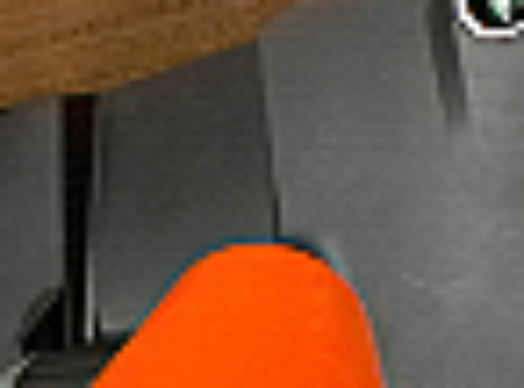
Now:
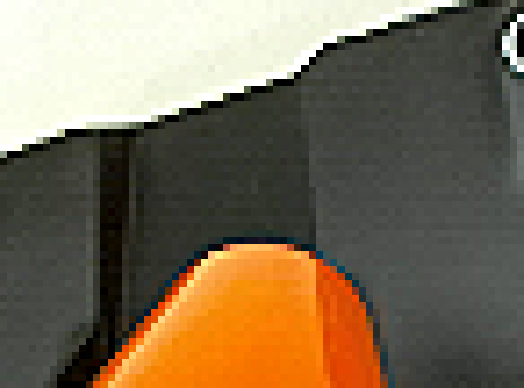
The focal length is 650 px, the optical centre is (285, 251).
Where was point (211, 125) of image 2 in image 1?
[172, 90]
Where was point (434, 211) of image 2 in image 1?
[389, 169]
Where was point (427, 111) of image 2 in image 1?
[382, 71]
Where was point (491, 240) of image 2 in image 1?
[444, 196]
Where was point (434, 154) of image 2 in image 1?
[389, 113]
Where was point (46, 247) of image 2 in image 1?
[10, 214]
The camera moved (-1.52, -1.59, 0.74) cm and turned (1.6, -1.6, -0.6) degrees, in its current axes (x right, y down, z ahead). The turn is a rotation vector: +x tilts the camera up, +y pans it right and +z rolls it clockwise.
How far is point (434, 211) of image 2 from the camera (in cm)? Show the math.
Same point in image 1: (389, 169)
Lens distortion: small
Without the rotation = (389, 169) rotated by (-1.6, 1.6, 0.6) degrees = (408, 188)
Disparity in x = 408 − 434 = -26 px
Pixels from centre = 408 − 285 = 123 px
Depth = (focal length × move right − pixels from centre × move ahead) ÷ disparity = (650 × (-1.52) − 123 × 0.74) ÷ (-26) = (-988 − 91.02) ÷ (-26) = -1079.02 ÷ (-26) = 41.5 cm
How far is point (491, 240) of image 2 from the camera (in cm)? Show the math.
Same point in image 1: (444, 196)
Lens distortion: small
Without the rotation = (444, 196) rotated by (-1.6, 1.6, 0.6) degrees = (464, 216)
Disparity in x = 464 − 491 = -27 px
Pixels from centre = 464 − 285 = 179 px
Depth = (focal length × move right − pixels from centre × move ahead) ÷ disparity = (650 × (-1.52) − 179 × 0.74) ÷ (-27) = (-988 − 132.46) ÷ (-27) = -1120.46 ÷ (-27) = 41.5 cm
